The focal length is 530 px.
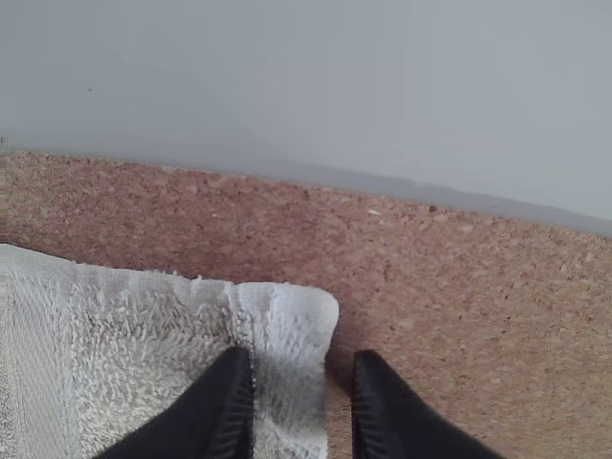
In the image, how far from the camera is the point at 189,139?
0.109 m

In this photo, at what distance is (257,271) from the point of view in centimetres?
10.6

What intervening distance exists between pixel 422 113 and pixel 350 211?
2.5 cm

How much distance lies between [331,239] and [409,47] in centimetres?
4.3

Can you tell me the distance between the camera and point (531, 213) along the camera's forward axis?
0.101 metres

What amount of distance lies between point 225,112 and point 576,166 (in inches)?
3.01

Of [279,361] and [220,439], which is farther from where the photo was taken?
[279,361]

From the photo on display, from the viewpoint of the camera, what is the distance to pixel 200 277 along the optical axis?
0.107m

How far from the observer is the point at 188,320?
4.15 inches

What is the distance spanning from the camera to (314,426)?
0.104 metres

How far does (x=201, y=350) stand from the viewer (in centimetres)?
10.5

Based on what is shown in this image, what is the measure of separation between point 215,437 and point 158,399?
52 millimetres

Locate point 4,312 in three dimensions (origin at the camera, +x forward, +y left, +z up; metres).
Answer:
(0.117, 0.083, -0.019)

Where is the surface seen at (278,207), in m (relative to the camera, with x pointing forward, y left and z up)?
(0.104, 0.007, 0.007)

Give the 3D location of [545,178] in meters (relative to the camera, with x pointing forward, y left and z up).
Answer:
(0.101, -0.049, 0.013)

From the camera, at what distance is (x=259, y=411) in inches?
4.11

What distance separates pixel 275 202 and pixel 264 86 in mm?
25

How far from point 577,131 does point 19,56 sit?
0.140 meters

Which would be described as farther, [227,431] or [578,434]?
[578,434]

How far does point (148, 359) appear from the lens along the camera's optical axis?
0.109 metres

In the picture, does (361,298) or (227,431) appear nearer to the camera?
(227,431)
